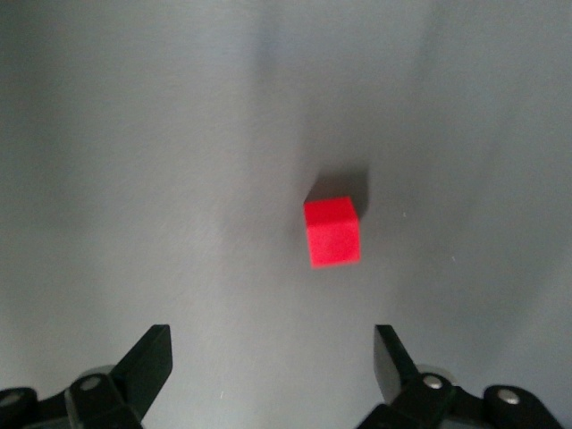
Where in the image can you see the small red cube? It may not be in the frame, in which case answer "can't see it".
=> (x=333, y=231)
